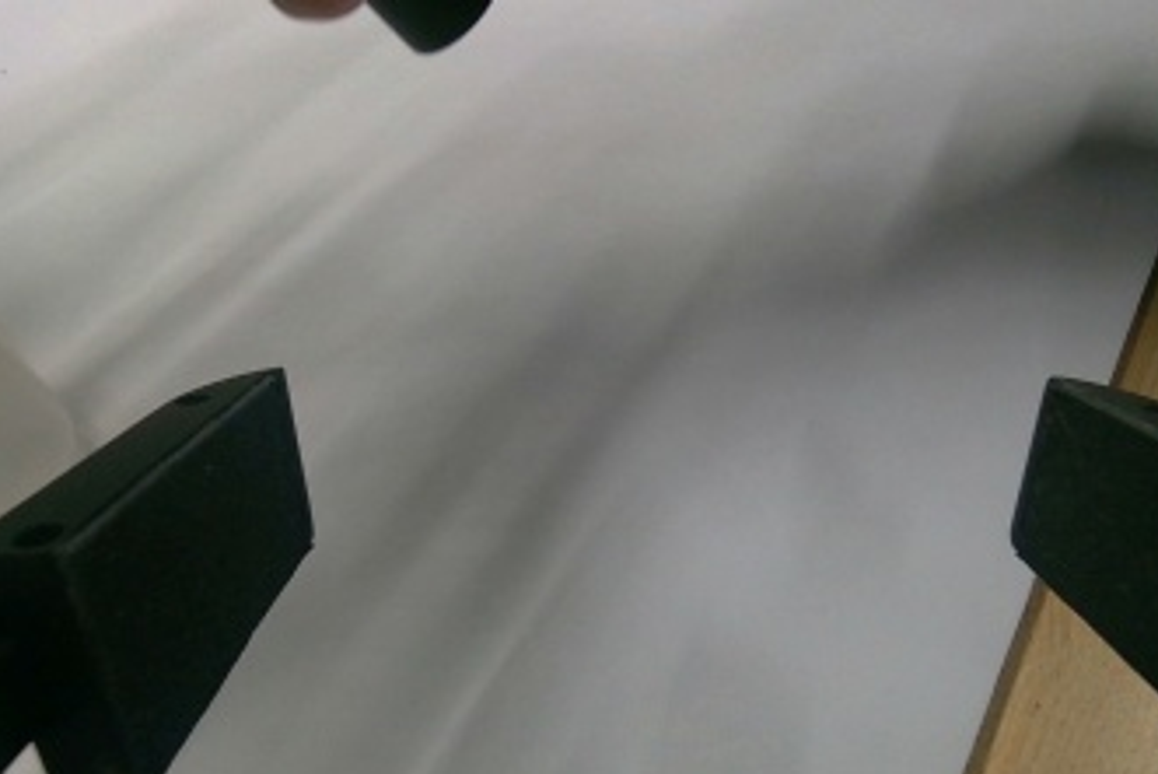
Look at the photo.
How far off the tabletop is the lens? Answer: It's 13.7 cm up.
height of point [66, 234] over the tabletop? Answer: It's 0.0 cm up.
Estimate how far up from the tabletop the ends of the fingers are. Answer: The drop is 4.4 cm.
